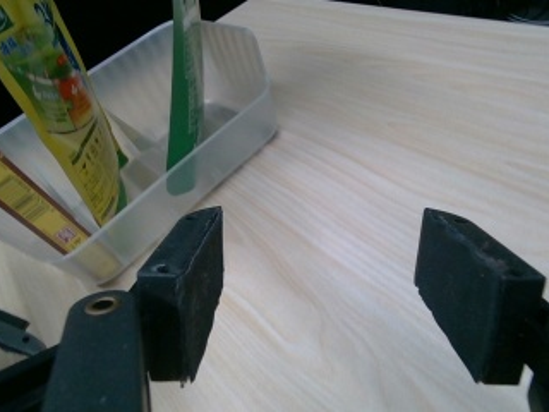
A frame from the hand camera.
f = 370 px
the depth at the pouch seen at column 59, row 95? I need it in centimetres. 24.3 centimetres
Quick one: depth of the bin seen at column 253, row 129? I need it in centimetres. 32.2 centimetres
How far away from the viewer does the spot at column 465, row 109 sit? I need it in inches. 11.9 inches
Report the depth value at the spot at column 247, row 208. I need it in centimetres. 30.4 centimetres
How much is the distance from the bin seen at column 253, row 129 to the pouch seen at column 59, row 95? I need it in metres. 0.145 metres
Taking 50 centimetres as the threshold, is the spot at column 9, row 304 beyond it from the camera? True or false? false
